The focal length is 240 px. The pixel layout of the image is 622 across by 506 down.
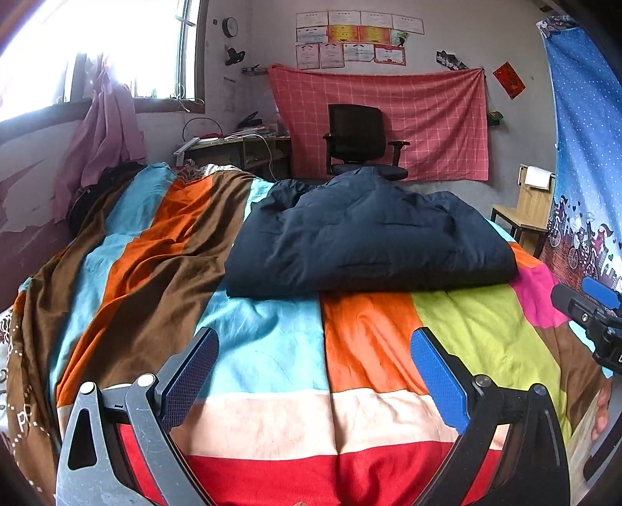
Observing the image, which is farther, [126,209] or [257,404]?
[126,209]

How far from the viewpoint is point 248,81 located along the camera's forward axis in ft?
5.05

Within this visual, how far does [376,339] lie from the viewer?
303 millimetres

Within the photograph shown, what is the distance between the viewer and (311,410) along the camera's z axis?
0.21 meters

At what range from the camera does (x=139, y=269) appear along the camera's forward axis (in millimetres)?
337

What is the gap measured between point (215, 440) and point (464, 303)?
1.260 feet

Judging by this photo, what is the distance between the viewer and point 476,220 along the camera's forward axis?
400 millimetres

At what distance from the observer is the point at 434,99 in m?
1.46

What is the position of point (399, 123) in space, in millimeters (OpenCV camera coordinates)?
(726, -1147, 1623)

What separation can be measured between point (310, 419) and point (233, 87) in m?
1.96

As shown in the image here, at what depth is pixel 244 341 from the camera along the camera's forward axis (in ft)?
0.99

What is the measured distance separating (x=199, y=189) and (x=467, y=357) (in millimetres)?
826

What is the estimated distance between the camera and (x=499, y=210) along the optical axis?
3.318 feet

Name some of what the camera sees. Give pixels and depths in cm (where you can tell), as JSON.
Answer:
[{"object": "cluttered desk", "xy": [241, 147], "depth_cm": 93.3}, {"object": "blue printed curtain", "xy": [583, 155]}, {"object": "striped bedspread", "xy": [268, 350], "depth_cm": 29.1}, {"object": "black office chair", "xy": [362, 144], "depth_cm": 162.1}, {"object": "dark navy padded jacket", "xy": [369, 241], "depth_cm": 32.6}, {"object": "wooden chair", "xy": [528, 209]}]

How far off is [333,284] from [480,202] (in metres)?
2.26

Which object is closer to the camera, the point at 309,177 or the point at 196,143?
the point at 196,143

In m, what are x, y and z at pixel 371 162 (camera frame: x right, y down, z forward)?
(0.483, -0.806, 1.749)

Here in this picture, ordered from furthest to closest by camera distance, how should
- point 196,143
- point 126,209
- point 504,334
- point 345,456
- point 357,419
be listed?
point 196,143 → point 126,209 → point 504,334 → point 357,419 → point 345,456
